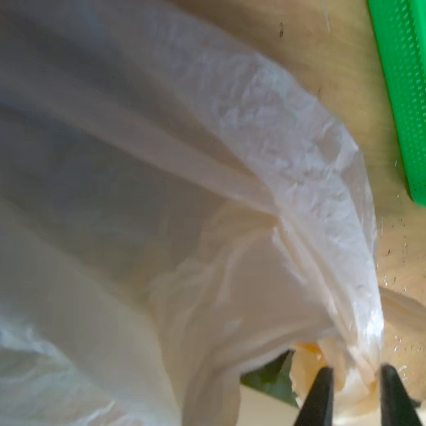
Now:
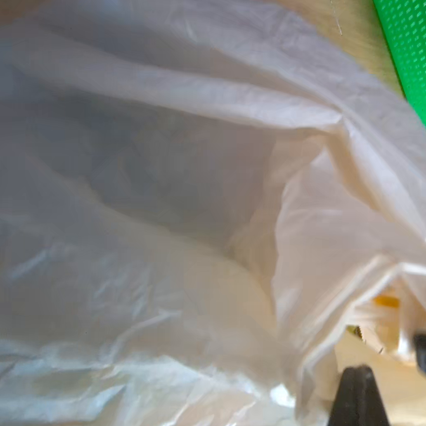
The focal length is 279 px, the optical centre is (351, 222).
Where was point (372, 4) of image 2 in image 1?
[365, 3]
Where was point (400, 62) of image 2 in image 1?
[387, 67]
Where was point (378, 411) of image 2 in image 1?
on the gripper
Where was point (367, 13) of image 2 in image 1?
[359, 12]
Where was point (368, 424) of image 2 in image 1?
on the gripper
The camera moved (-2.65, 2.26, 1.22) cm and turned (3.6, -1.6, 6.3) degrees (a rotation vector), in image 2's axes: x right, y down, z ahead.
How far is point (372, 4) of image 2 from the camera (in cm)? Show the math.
Same point in image 1: (365, 3)
Lens distortion: small, but non-square pixels can throw off triangulation
Depth ≈ 36.4 cm
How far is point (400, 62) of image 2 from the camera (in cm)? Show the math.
Same point in image 1: (387, 67)
Lens distortion: small, but non-square pixels can throw off triangulation
Depth ≈ 36.7 cm
